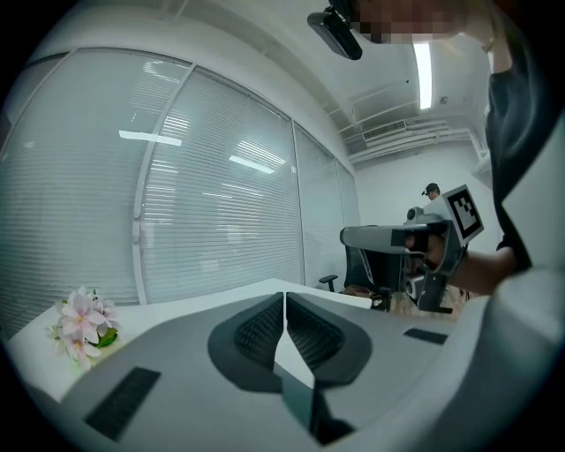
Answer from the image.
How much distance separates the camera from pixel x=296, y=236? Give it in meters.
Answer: 1.090 meters.
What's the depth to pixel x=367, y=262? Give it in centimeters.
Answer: 16.2 centimeters.
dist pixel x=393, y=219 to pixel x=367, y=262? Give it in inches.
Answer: 116.1 inches.
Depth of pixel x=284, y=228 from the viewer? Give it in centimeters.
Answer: 100.7 centimeters.
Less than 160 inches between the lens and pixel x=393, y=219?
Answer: Yes.
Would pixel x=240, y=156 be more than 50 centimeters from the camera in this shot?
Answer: Yes.
